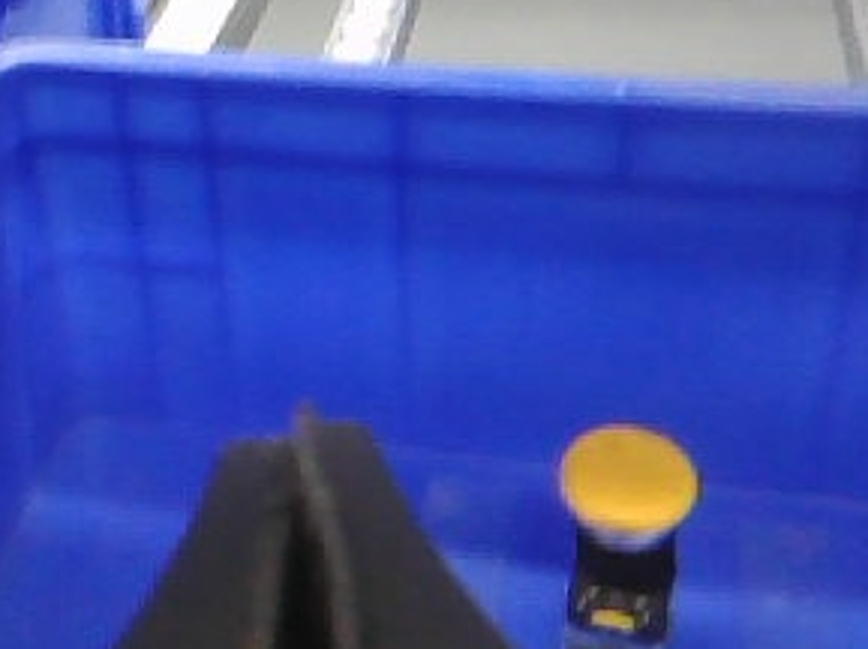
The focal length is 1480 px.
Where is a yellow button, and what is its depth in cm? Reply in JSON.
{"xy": [626, 476], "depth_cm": 42.6}
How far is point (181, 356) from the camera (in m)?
0.537
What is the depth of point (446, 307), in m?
0.499
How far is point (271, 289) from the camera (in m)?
0.512
